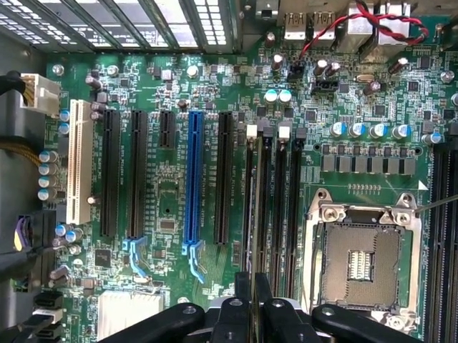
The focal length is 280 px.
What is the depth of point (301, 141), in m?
0.18
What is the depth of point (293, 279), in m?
0.19
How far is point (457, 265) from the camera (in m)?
0.18
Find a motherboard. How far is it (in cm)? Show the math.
Location: (202, 168)
Endpoints: (40, 191), (433, 186)
Size in the image = sqrt((433 - 40)^2 + (191 - 186)^2) = 393 px
Real size ≈ 27.3 cm
Distance from the camera = focal length * real size / size in the image = 280 * 27.3 / 393 = 19.5 cm
